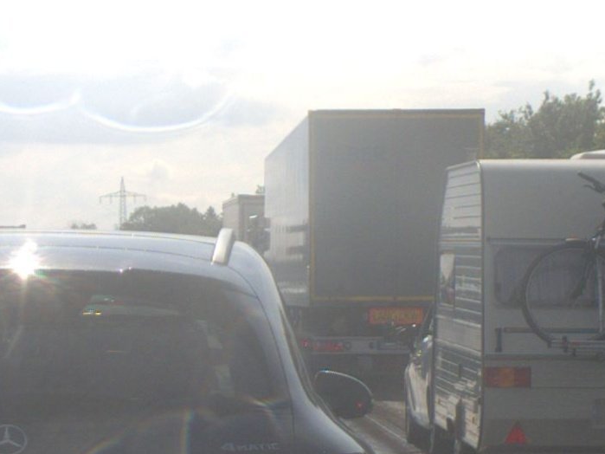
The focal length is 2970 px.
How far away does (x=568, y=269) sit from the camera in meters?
19.7

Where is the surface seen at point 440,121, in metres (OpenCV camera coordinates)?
(1.96, -1.49, 42.78)

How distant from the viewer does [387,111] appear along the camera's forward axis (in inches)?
1689

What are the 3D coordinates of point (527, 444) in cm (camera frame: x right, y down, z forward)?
(148, 142, 1969)

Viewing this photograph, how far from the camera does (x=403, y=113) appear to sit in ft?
141

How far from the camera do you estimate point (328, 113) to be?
43.0 metres

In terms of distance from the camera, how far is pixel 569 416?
19824 mm

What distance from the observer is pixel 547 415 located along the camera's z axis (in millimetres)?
19835

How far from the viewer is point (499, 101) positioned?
4319 centimetres

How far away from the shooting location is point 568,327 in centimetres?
1987

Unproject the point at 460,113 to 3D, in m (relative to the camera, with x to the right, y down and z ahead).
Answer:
(2.28, -1.63, 43.05)

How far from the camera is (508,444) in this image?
1994 centimetres
